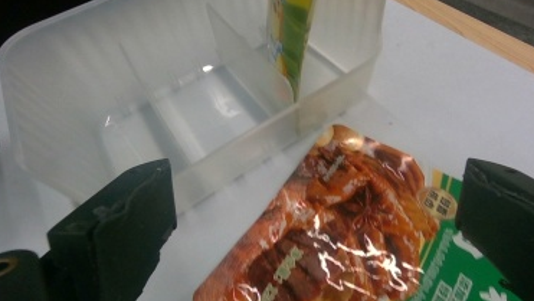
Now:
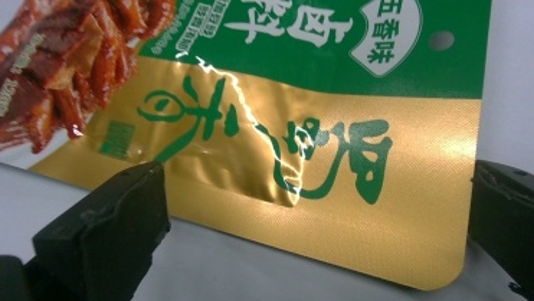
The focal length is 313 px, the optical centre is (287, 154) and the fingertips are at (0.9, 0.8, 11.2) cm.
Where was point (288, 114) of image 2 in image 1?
out of view
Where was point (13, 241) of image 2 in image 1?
out of view
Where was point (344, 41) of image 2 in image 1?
out of view
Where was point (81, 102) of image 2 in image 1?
out of view
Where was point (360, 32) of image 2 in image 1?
out of view
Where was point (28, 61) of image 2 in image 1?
[288, 273]
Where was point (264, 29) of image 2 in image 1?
out of view
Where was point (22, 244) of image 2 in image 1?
out of view
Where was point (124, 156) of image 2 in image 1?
out of view
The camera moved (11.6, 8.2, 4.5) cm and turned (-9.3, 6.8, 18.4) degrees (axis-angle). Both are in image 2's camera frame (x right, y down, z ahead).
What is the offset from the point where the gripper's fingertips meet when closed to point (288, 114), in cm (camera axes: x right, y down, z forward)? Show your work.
Match in image 1: out of view, so can't triangulate
Depth by eye ≈ 11.5 cm
Right of the camera = (x - centre x) * depth / focal length = (288 - 287) * 11.5 / 313 = 0.0 cm
Down from the camera = (y - centre y) * depth / focal length = (114 - 154) * 11.5 / 313 = -1.5 cm
Offset = (right, down, depth) - fingertips = (0.0, -1.5, 11.5) - (0.9, 0.8, 11.2) = (-0.9, -2.3, 0.3) cm
Between the fingers? no
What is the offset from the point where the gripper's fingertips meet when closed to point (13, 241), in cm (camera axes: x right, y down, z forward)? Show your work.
Match in image 1: out of view, so can't triangulate
Depth by eye ≈ 12.1 cm
Right of the camera = (x - centre x) * depth / focal length = (13 - 287) * 12.1 / 313 = -10.6 cm
Down from the camera = (y - centre y) * depth / focal length = (241 - 154) * 12.1 / 313 = 3.4 cm
Offset = (right, down, depth) - fingertips = (-10.6, 3.4, 12.1) - (0.9, 0.8, 11.2) = (-11.5, 2.6, 0.9) cm
Between the fingers? no
